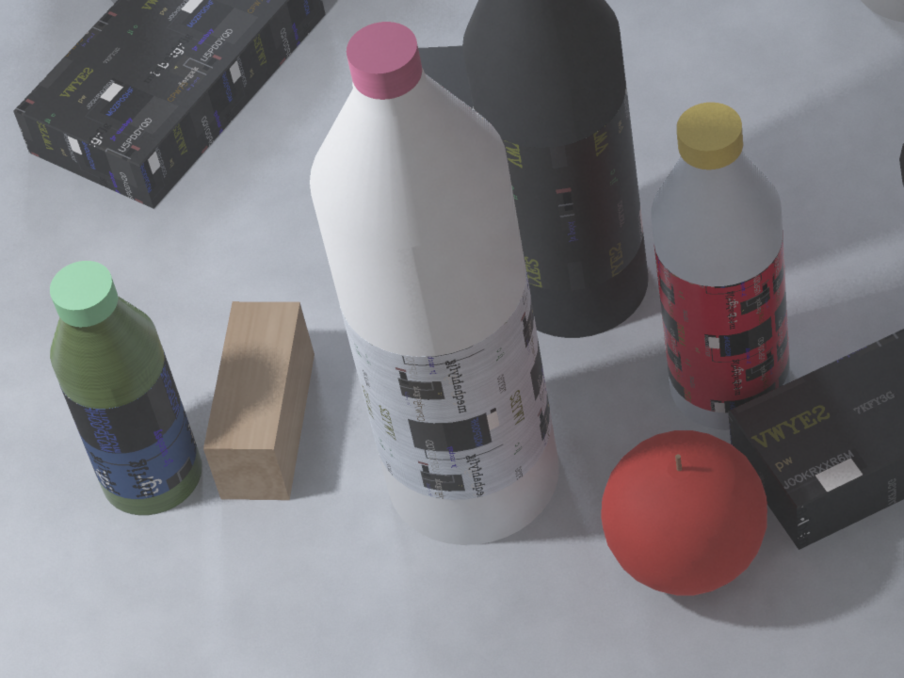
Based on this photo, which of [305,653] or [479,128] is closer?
[479,128]

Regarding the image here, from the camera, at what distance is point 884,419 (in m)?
1.322

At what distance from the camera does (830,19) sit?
1.541 metres

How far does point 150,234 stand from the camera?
4.948 ft

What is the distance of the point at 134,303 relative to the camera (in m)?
1.479

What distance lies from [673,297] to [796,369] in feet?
0.381

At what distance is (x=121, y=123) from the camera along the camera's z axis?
4.958 feet

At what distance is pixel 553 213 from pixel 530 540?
0.535ft

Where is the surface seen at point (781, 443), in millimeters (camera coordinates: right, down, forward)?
(160, 51, 1322)

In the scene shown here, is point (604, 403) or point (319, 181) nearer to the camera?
point (319, 181)

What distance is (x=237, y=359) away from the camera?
1388 mm

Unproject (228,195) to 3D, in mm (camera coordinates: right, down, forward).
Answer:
(-125, -80, 1518)

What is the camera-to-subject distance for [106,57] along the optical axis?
5.067ft

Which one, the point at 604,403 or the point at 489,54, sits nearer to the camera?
the point at 489,54

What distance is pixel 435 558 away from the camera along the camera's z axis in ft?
4.432

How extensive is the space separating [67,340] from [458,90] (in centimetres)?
33.1

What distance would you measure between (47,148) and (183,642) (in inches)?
13.37
